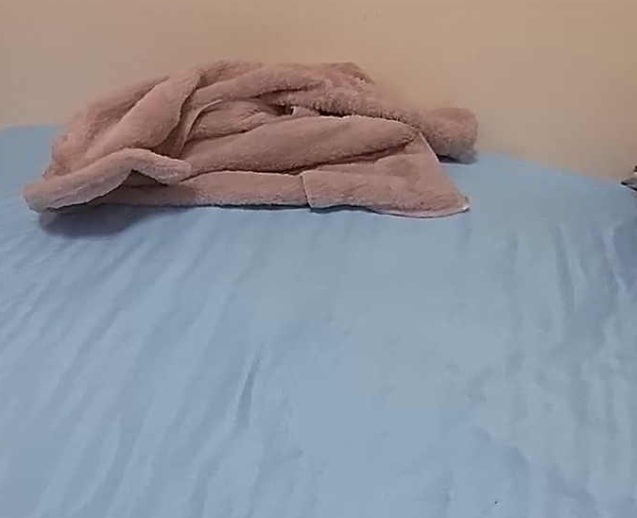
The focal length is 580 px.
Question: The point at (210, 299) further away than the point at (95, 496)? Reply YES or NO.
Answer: YES

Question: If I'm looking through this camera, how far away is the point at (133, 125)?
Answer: The point at (133, 125) sits about 27.5 in away.

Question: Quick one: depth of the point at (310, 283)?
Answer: Depth: 25.8 in.

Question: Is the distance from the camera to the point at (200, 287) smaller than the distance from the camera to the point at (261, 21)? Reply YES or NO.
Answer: YES

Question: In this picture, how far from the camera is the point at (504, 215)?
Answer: I'd say 31.2 in.

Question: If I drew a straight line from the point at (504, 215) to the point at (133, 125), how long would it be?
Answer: It comes to 20.0 in.

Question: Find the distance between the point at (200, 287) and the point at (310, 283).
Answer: That's roughly 4.9 in.

